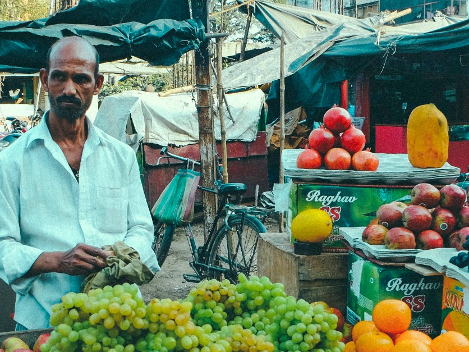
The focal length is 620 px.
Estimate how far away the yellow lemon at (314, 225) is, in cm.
315.2
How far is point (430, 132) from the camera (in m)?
3.63
